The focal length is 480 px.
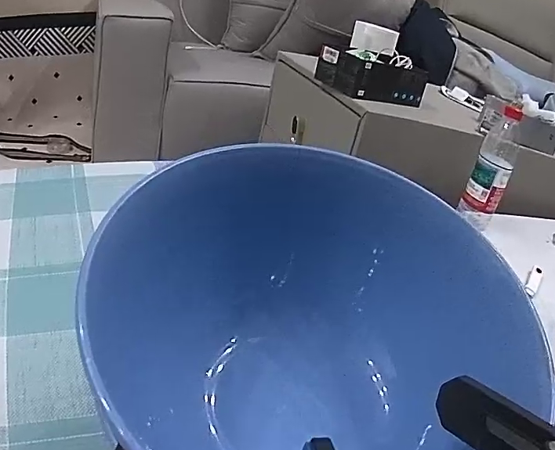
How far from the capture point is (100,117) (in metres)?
1.217

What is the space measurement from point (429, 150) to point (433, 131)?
37 mm

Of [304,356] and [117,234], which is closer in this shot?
[117,234]

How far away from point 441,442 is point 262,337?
9.2cm

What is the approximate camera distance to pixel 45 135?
1.616 m

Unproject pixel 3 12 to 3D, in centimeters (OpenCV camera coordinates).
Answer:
(-103.7, -91.6, 157.0)

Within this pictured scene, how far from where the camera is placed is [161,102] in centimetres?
125.3

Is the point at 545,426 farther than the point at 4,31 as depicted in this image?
No

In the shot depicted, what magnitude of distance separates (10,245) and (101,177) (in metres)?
0.144

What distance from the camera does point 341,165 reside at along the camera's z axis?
218 millimetres

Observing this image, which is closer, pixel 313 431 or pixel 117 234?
pixel 117 234

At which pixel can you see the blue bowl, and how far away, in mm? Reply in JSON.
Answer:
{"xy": [294, 348], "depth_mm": 214}

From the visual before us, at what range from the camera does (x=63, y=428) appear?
0.225 m

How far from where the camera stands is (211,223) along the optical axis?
0.651 feet

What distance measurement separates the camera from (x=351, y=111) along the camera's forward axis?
2.637 ft

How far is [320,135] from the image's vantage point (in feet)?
3.005

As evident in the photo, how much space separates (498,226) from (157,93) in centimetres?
89.9

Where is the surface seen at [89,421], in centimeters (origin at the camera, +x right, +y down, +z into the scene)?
(-10.4, 10.6, 23.4)
